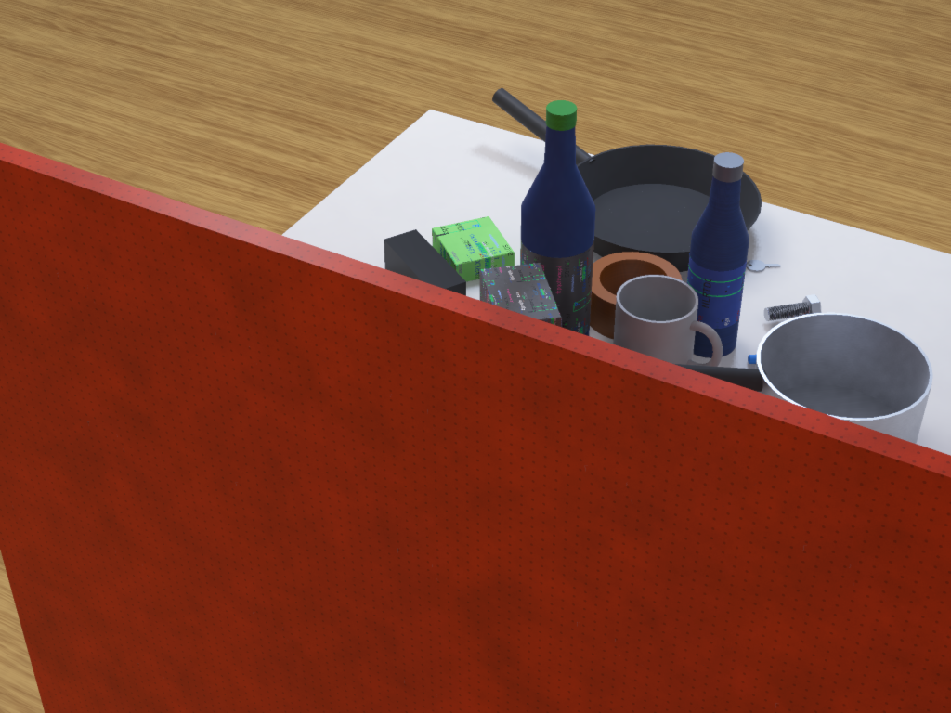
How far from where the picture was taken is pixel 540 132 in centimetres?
197.4

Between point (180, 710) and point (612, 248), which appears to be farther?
point (612, 248)

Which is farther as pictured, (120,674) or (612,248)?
(612,248)

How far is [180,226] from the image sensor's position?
1184 millimetres

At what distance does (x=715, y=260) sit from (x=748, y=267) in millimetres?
219

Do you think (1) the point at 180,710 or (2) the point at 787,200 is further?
(2) the point at 787,200

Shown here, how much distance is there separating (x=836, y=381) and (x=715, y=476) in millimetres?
639

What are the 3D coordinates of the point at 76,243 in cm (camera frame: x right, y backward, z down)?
(-32.2, -126.1, -9.1)

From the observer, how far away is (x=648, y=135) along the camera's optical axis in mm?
3552

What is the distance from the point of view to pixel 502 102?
2.007 metres

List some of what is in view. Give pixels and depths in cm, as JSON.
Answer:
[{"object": "bolt", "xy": [794, 309], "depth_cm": 173.6}, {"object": "mug", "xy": [661, 306], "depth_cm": 168.4}]

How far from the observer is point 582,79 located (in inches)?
148.05

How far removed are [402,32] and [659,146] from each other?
2118mm

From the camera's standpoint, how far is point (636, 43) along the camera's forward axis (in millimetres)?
3907

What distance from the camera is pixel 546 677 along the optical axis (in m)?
1.266

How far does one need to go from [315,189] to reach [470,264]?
5.369 ft

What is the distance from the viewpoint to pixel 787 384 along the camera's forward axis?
1.643 m

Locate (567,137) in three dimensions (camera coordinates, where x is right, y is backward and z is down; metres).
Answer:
(0.090, -1.526, -0.214)
